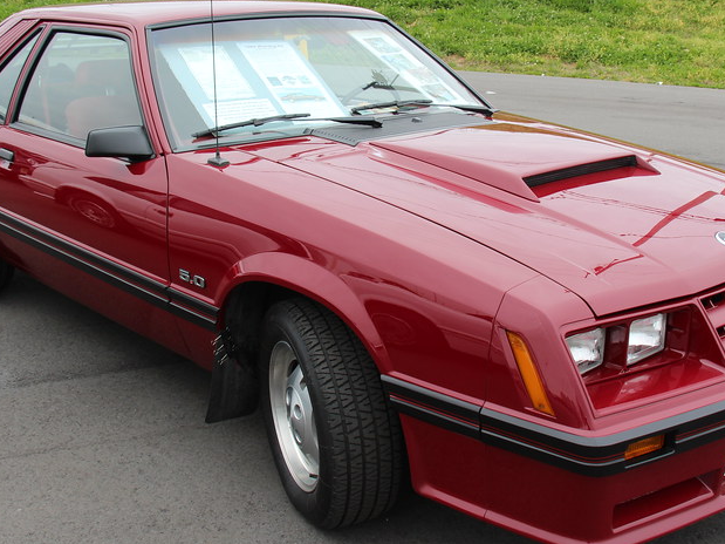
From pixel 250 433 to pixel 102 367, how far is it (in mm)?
904

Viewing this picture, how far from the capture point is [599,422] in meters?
2.29

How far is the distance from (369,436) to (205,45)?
1.78 m

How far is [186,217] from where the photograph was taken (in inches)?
126

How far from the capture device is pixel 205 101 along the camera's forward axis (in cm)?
353

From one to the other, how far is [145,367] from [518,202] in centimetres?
198

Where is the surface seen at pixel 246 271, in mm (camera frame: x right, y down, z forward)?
(-349, -2, 2954)

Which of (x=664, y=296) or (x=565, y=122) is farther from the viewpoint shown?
(x=565, y=122)

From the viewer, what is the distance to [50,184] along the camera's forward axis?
387 centimetres

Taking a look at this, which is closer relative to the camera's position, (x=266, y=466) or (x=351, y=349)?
(x=351, y=349)

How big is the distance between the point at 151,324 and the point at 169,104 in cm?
80

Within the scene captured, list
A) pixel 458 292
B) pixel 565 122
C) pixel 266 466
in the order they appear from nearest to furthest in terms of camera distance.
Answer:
pixel 458 292 < pixel 266 466 < pixel 565 122

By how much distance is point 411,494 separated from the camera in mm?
3093

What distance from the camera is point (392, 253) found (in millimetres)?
2588

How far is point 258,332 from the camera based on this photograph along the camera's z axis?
10.3 ft

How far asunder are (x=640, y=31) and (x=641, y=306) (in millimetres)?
17013

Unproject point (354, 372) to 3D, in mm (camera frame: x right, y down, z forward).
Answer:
(-23, 275, 2706)

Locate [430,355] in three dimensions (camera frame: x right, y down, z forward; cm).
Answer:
(17, 21, 247)

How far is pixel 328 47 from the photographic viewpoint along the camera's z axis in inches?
156

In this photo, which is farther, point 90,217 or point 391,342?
point 90,217

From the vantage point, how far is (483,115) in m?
4.04

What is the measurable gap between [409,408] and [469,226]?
0.52 metres

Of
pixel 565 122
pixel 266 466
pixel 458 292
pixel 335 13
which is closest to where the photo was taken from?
pixel 458 292
